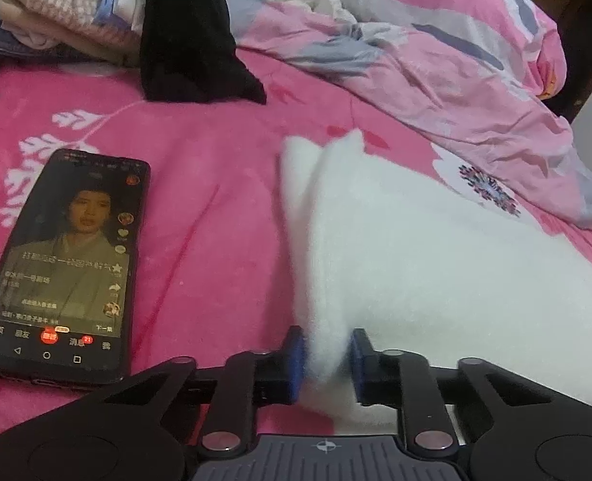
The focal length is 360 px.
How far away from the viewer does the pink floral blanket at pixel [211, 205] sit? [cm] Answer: Roughly 23.2 centimetres
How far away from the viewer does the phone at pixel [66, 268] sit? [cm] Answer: Roughly 15.0 centimetres
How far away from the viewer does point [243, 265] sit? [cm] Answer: Roughly 20.5 centimetres
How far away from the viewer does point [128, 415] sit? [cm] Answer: Roughly 6.5 centimetres
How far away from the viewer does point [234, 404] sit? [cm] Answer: Roughly 7.4 centimetres
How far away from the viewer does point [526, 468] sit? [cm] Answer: Roughly 4.4 centimetres
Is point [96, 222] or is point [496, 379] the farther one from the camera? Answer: Point [96, 222]
